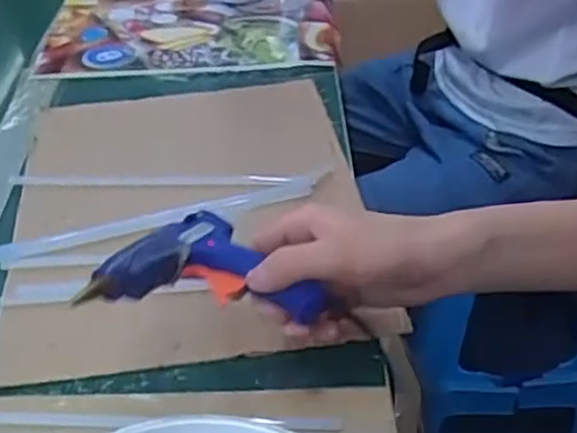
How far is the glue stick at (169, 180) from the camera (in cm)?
60.9
